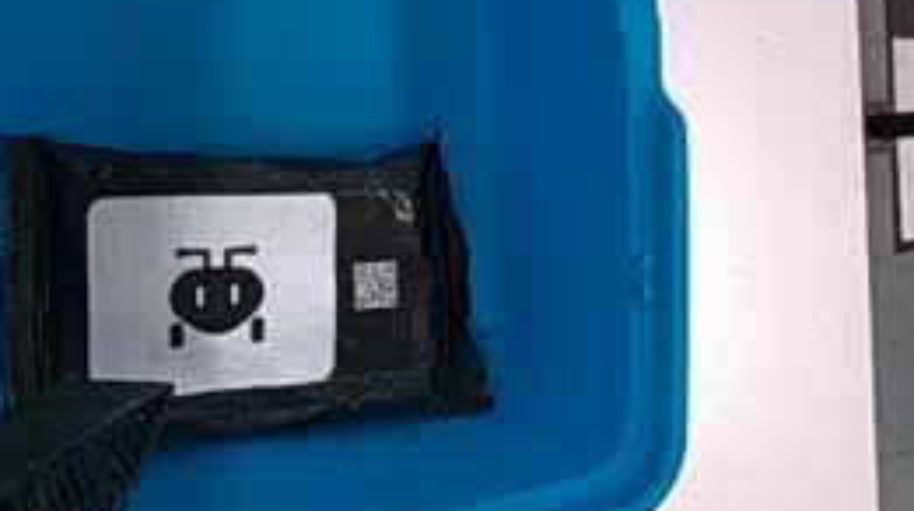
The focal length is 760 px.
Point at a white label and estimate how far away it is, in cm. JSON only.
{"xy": [215, 264], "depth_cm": 21.9}
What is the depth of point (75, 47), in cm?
21.9
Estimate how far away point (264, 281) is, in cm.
22.3
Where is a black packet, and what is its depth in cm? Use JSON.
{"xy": [257, 281], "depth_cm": 22.3}
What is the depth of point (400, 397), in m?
0.244
